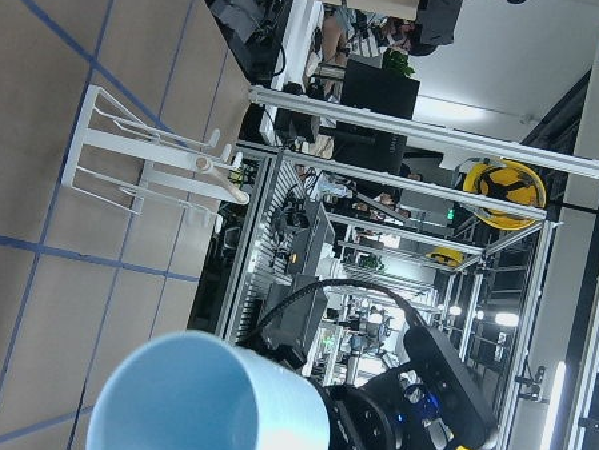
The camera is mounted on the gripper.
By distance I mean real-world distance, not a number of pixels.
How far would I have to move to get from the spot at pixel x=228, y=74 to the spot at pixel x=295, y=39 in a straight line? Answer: About 865 mm apart.
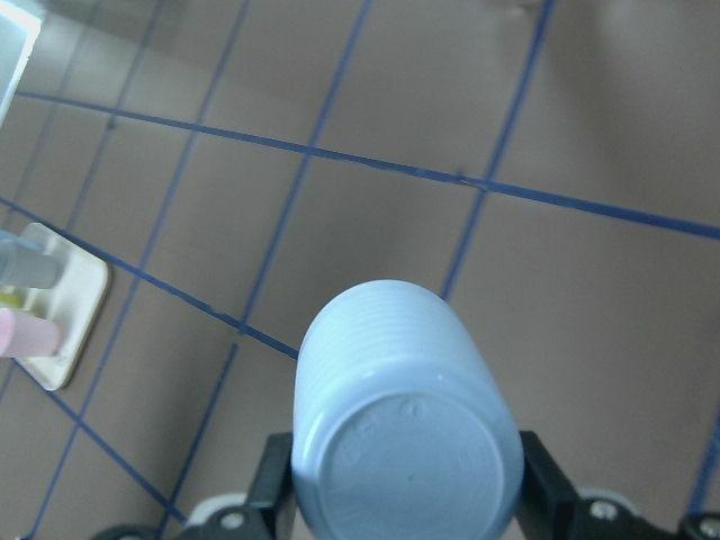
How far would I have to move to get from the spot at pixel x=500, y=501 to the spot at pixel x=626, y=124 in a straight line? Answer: About 444 mm apart.
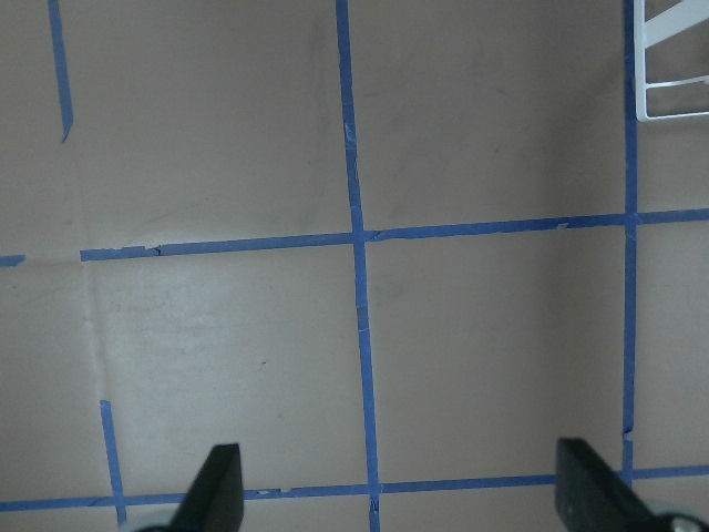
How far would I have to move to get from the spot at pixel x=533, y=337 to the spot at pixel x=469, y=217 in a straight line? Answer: About 124 mm apart.
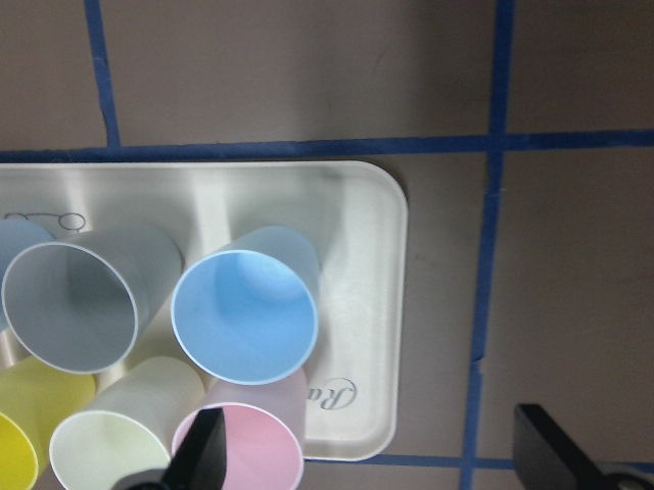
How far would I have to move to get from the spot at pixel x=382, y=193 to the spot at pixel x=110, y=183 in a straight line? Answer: About 178 mm apart.
